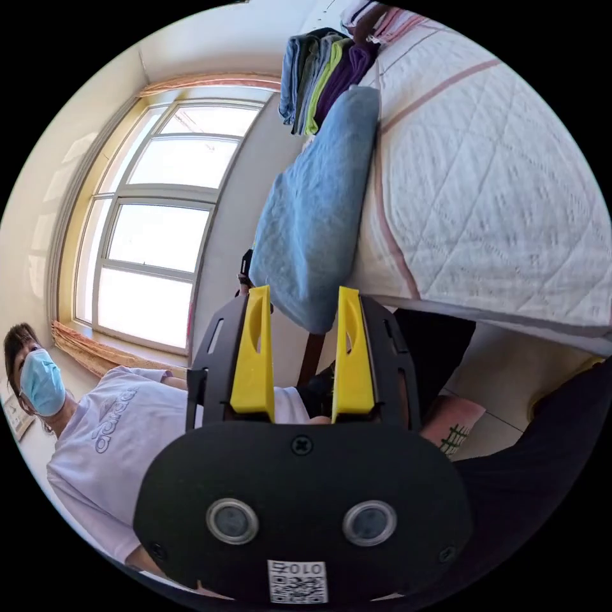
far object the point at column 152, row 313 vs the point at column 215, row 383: the point at column 152, row 313
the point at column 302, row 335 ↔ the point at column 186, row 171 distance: 72 in
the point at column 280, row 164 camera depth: 45 in
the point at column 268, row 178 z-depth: 46 in
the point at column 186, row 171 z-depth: 41 in
